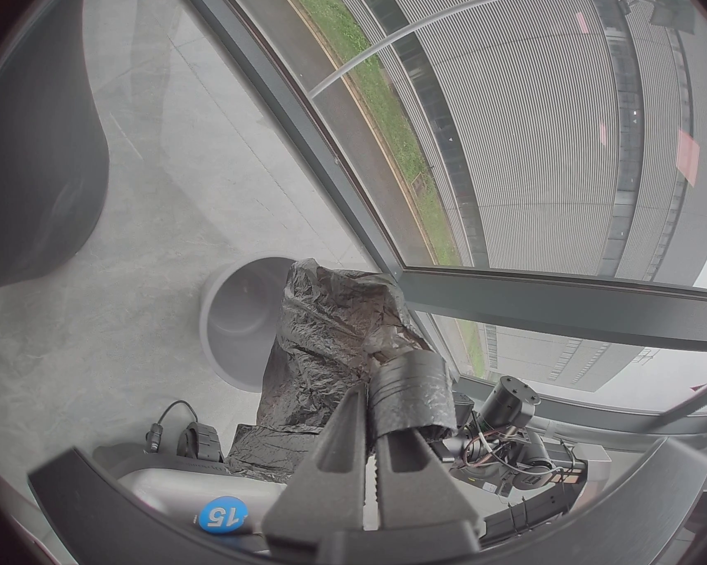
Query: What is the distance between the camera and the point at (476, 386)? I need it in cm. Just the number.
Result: 160.1
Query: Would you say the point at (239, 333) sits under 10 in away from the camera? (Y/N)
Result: N
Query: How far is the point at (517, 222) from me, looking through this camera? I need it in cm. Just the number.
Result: 45.5
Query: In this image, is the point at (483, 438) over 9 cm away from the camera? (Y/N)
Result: Y
